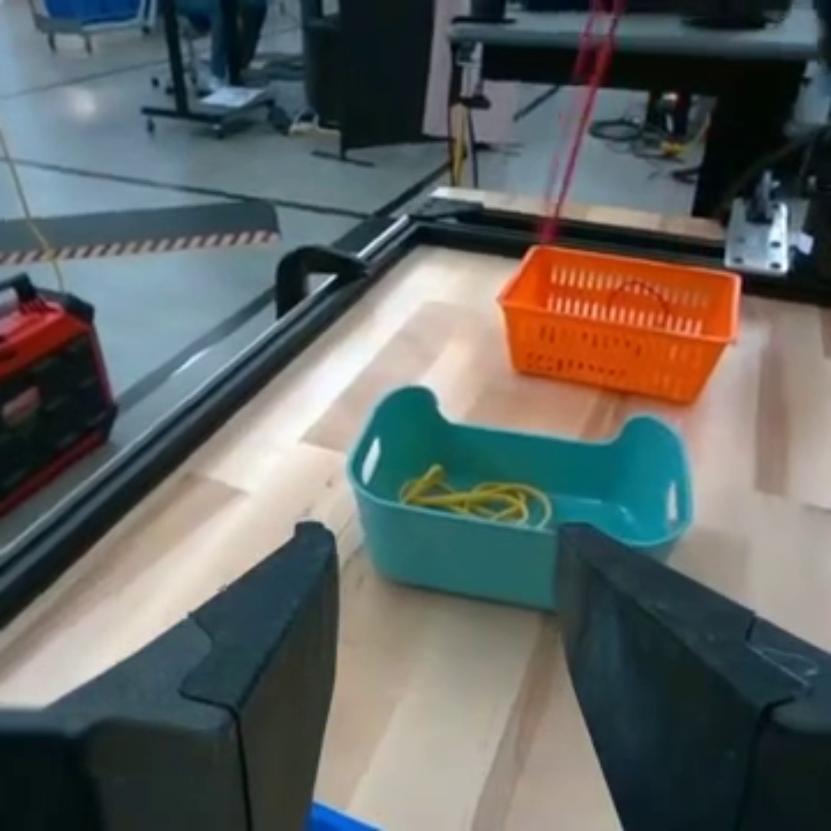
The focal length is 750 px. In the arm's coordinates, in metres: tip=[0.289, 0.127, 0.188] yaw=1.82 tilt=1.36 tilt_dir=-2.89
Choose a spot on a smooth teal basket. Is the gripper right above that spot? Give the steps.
Smooth teal basket: pixel (617, 485)
Spot straight below the gripper: below the picture
Gap right in the picture ≈ 0.110 m
Gap up in the picture ≈ 0.234 m
Picture right, in the arm's axes = (cos(yaw), sin(yaw)) = (cos(1.82), sin(1.82)) = (-0.247, 0.969)
Picture up, in the arm's axes = (-sin(yaw), cos(yaw)) = (-0.969, -0.247)
Move = gap right × picture right + gap up × picture up = 0.110 × (-0.247, 0.969) + 0.234 × (-0.969, -0.247) = (-0.254, 0.049) m
Goal = tip + move = (0.289, 0.127) + (-0.254, 0.049) = (0.035, 0.176) m
Length of the move = √((-0.254)² + 0.049²) = 0.259 m
Lined up (within 0.02 m)? 0.259 ≥ 0.02, so no
